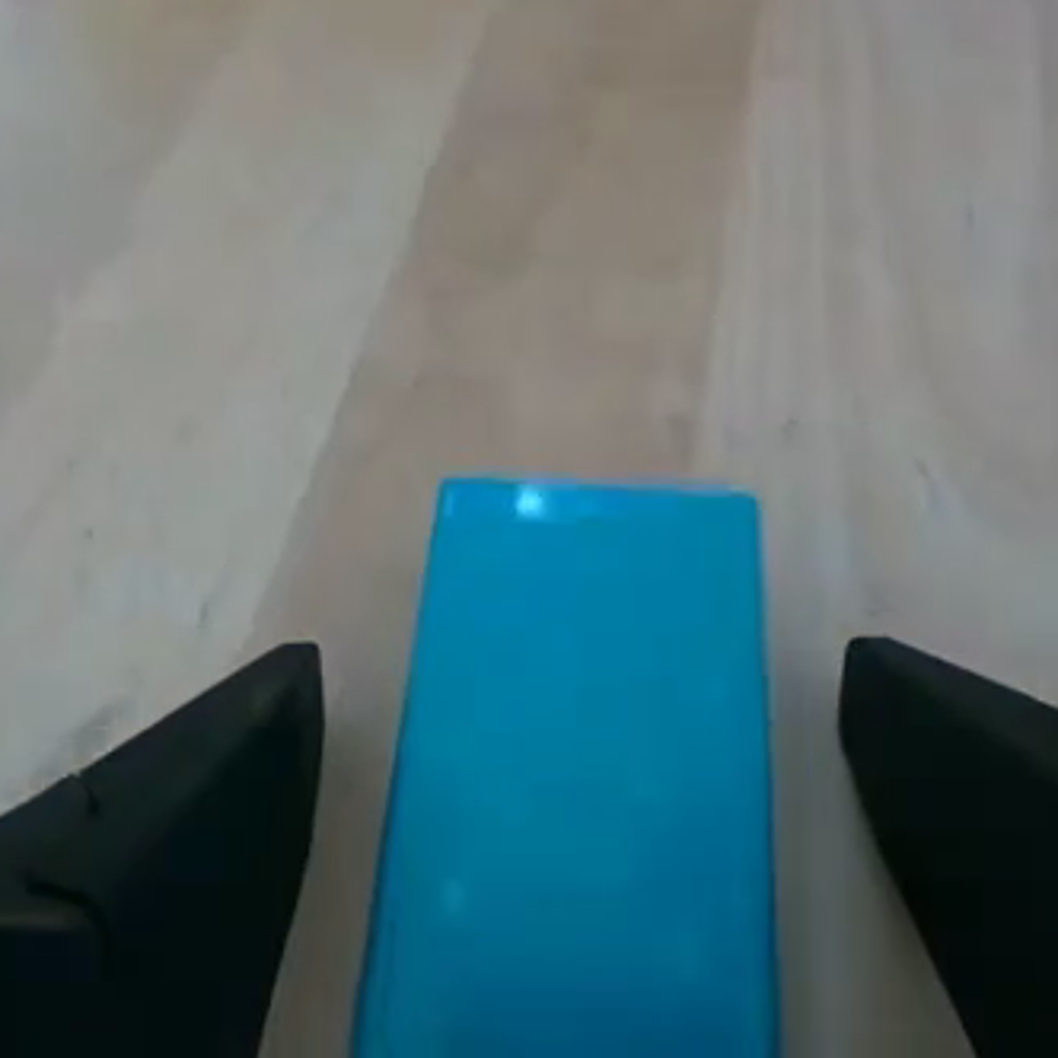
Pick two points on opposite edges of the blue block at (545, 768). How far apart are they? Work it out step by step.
True span ≈ 3.1 cm
Opposite edges: (396, 768), (769, 768)
Span in the image = 769 - 396 = 373 px
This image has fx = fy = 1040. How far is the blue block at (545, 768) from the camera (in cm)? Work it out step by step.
Depth = focal length * true span / span in the image = 1040 * 3.1 / 373 = 8.6 cm
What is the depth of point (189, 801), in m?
0.071
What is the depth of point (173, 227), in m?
0.151
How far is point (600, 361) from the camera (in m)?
0.131
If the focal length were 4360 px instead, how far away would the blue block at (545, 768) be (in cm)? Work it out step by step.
Depth = focal length * true span / span in the image = 4360 * 3.1 / 373 = 36.2 cm
